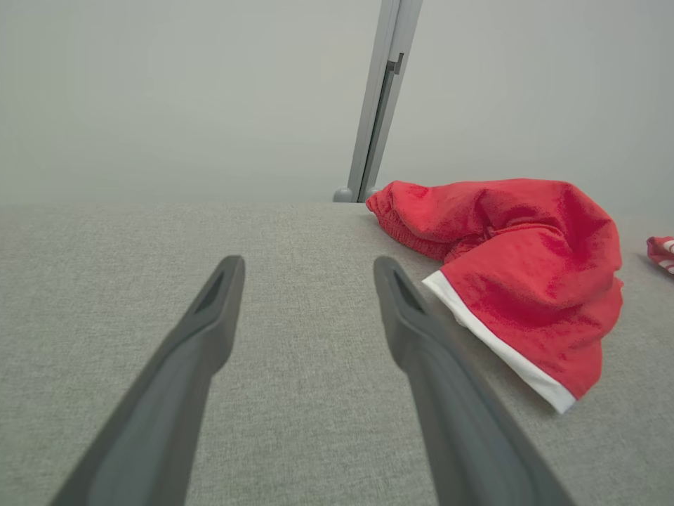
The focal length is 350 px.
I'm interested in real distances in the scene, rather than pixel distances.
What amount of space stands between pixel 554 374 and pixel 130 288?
29.6 cm

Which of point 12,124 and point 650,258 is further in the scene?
point 12,124

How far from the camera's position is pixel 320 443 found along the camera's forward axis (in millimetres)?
189

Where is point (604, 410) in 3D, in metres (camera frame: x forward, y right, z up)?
(0.232, 0.178, -0.104)

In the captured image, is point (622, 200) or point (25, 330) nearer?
point (25, 330)

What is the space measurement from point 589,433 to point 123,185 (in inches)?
28.61

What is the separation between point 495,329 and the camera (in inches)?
8.98

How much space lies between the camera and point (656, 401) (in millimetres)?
244

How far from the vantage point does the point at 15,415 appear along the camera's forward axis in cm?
17.2

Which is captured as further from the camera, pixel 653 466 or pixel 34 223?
pixel 34 223

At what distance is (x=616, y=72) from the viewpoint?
2.190 feet

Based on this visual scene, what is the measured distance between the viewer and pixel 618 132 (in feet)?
2.48

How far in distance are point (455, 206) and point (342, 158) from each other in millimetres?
417

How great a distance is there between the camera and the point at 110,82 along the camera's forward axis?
0.51m

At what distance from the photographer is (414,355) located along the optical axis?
0.08 m

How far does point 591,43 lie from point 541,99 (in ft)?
0.40

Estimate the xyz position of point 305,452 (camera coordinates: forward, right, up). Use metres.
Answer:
(0.184, -0.017, -0.107)

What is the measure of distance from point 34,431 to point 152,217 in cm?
22.1

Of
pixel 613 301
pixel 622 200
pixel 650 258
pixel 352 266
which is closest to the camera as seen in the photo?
pixel 613 301

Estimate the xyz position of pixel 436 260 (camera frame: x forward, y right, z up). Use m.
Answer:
(0.337, 0.095, -0.007)

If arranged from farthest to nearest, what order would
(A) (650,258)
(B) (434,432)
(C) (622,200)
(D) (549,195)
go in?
(C) (622,200) → (A) (650,258) → (D) (549,195) → (B) (434,432)

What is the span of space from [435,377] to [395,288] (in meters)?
0.03

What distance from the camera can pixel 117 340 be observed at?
0.22 m
